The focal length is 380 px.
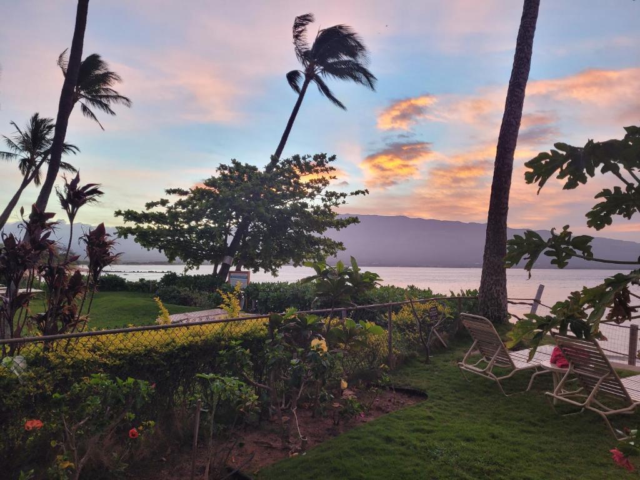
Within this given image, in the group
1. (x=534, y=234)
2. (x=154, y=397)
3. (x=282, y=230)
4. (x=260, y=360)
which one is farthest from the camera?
(x=282, y=230)

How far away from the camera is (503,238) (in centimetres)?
1059

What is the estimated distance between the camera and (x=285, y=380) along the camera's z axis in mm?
4254

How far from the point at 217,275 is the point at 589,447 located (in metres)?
18.5

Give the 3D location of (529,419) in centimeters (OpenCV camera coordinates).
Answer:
(265, 226, 485)

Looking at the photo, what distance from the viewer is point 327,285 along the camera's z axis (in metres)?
5.43

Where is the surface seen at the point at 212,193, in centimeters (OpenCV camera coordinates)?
(-582, -253, 2086)

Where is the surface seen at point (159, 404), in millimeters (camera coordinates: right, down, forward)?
(-1672, 1717, 4004)

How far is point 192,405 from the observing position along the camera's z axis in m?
4.07

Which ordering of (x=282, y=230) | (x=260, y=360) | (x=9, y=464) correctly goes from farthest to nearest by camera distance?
1. (x=282, y=230)
2. (x=260, y=360)
3. (x=9, y=464)

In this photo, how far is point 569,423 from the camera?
15.4ft

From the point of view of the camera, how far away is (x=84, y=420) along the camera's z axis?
289 cm

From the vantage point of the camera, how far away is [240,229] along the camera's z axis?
21.4 metres

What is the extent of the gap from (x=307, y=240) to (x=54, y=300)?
16760mm

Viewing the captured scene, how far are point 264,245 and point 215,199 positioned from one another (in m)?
3.62

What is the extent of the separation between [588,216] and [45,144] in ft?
116

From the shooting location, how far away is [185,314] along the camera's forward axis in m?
12.2

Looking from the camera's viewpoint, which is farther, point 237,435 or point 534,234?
point 237,435

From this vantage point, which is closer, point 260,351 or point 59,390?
point 59,390

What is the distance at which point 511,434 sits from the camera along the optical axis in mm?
4383

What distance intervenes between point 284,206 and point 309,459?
17572 mm

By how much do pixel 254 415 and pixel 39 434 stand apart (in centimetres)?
200
